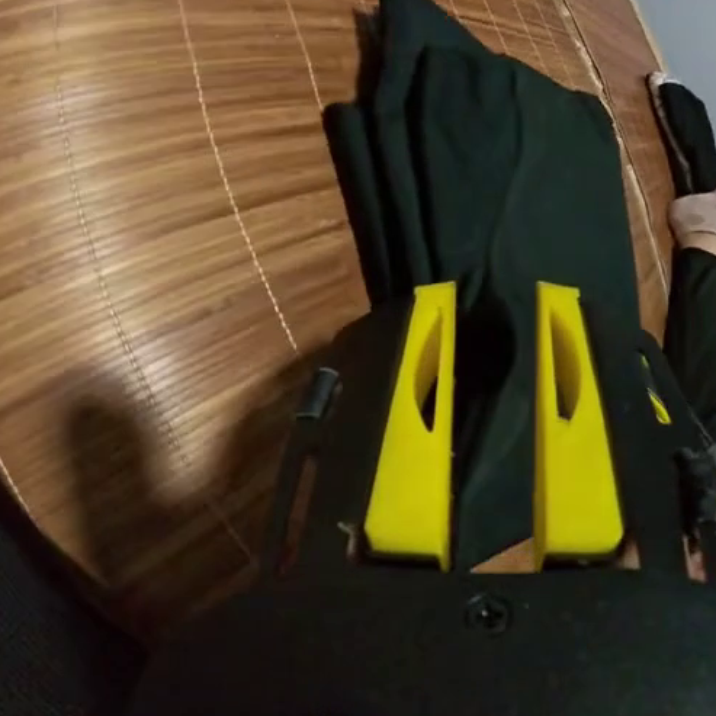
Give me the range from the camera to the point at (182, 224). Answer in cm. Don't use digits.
Twenty centimetres
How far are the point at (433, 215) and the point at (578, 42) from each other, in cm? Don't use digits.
Fifty-seven centimetres
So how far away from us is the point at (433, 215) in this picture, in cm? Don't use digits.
Twenty-four centimetres
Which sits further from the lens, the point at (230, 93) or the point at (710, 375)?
The point at (710, 375)
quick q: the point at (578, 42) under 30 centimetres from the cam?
No
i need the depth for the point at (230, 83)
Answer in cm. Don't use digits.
Twenty-one centimetres
